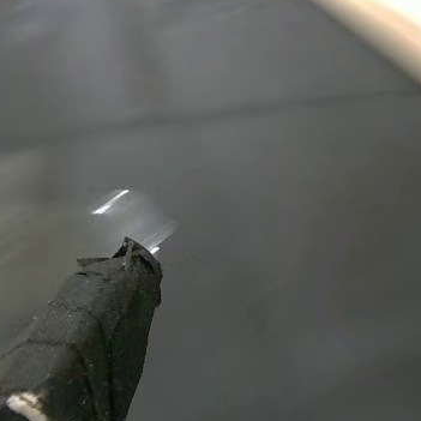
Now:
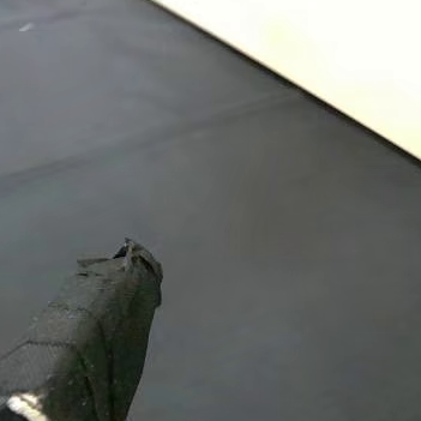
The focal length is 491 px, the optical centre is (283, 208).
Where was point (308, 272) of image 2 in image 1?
out of view
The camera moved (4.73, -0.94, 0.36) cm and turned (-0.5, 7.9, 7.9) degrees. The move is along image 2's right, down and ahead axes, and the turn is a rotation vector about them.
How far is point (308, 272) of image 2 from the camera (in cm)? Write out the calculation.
In image 1: out of view, so can't triangulate
Estimated depth ~ 23.8 cm
